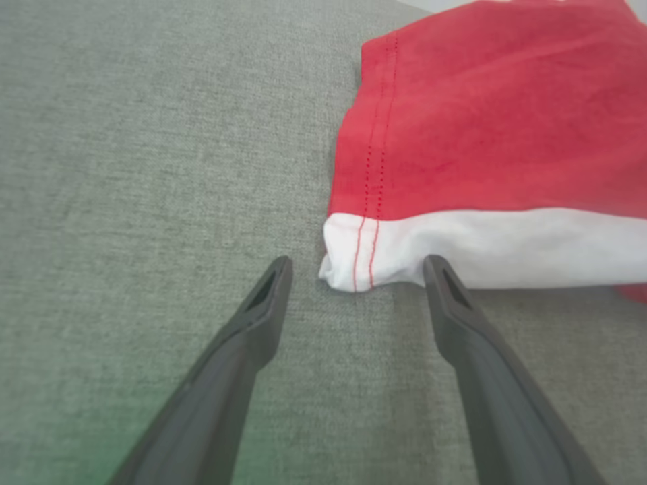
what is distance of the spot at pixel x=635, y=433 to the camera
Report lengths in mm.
105 mm
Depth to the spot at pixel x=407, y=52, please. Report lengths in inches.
6.2 in
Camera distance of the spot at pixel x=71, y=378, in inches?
3.3 in
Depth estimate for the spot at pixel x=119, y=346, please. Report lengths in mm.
90 mm
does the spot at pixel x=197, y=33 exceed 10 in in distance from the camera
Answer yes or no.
No
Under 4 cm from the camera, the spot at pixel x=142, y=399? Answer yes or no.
No
